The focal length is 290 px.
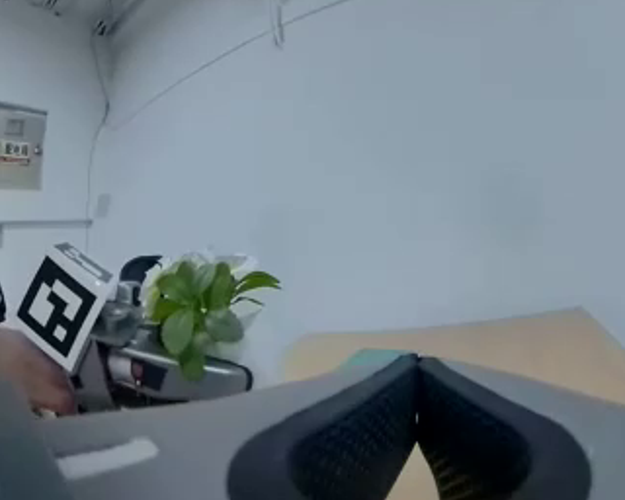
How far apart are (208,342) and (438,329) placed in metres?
0.810

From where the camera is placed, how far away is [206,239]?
59.34 inches

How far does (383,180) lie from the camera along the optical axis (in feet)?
3.283

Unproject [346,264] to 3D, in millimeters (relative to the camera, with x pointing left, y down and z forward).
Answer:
(-123, 55, 1109)

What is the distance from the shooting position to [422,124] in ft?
2.969

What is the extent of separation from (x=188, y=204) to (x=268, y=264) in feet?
1.955

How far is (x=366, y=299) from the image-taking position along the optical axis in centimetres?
108.0

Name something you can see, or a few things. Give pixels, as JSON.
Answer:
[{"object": "grey wall box", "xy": [12, 145]}]

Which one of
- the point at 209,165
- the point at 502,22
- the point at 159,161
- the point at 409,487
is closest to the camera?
the point at 409,487

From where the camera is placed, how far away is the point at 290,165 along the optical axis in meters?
1.207

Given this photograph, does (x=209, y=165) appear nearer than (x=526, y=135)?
No

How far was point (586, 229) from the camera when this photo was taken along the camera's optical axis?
0.647m

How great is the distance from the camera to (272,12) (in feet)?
3.895

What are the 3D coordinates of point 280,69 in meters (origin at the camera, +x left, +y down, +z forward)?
(0.183, -0.778, 1.210)

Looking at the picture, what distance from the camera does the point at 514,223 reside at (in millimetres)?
773

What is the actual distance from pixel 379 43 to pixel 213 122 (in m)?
0.883

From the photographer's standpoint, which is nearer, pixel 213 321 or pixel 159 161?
pixel 213 321

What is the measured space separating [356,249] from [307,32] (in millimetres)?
960
